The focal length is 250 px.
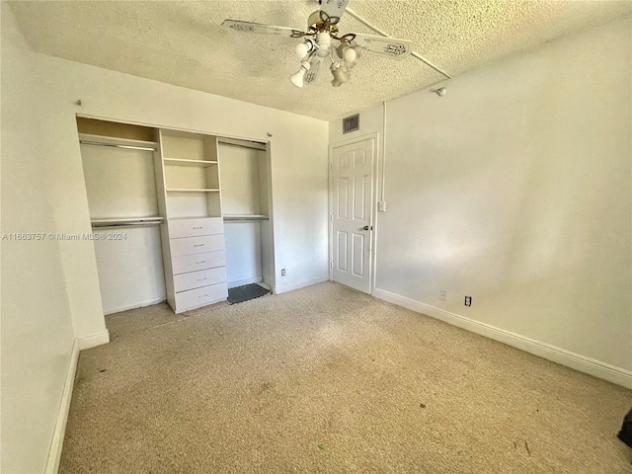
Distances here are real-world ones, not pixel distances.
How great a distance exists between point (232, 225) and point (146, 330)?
166cm

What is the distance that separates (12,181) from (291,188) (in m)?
2.55

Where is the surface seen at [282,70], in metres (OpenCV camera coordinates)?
(-0.29, -1.46, 2.18)

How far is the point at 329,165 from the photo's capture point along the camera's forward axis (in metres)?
3.75

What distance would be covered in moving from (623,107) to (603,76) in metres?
0.25

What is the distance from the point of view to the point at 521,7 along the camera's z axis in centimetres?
148

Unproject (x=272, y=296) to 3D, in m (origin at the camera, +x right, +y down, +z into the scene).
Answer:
(-0.59, 0.80, 3.34)

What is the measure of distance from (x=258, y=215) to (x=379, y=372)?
8.03ft

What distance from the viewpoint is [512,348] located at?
84.4 inches

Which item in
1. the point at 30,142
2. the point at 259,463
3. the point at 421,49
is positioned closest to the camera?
the point at 259,463

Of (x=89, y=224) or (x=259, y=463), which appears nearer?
(x=259, y=463)

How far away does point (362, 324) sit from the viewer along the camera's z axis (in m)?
2.58

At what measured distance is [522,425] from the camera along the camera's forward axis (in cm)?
142

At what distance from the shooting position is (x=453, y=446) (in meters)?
1.30

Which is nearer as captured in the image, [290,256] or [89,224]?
[89,224]

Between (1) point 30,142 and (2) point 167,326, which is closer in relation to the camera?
(1) point 30,142

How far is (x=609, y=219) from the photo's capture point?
5.50ft

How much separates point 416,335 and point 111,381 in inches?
98.6

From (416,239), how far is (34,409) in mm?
3000

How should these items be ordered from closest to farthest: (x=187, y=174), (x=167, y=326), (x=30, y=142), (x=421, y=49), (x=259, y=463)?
(x=259, y=463), (x=30, y=142), (x=421, y=49), (x=167, y=326), (x=187, y=174)

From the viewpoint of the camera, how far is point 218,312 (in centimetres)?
287

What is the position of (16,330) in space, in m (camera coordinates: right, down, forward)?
(-1.25, 0.39, 1.04)

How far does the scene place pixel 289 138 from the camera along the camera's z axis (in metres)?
3.34
